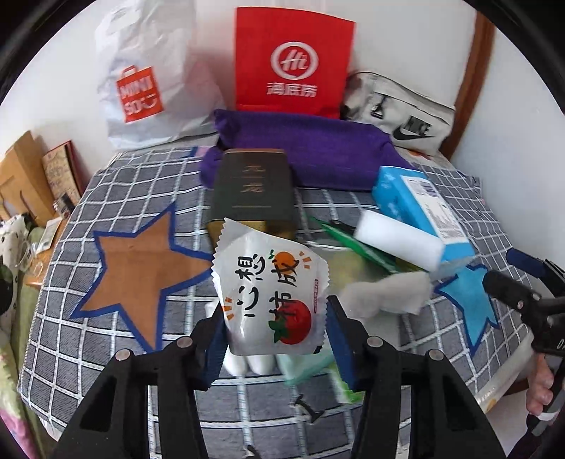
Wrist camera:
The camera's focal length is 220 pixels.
Tell me the distance from the viewpoint to the spot at [238, 232]. Answer in cm. Use a full sentence.
Along the camera's viewing axis, the spot at [238, 232] is 10.7 centimetres out.
What's the depth to the spot at [155, 185]? Answer in cm. Tell me briefly.
The depth of the spot at [155, 185] is 28.1 centimetres.
how far apart the spot at [293, 222] and the spot at [281, 66]
Answer in cm. Use a full sentence.
The segment joining the spot at [293, 222] and the spot at [281, 66] has a length of 34.5 centimetres.
Would you say the spot at [263, 85] sits under 70 centimetres away from the camera?
Yes.
Under 21 centimetres from the camera, the spot at [263, 254]?
Yes.
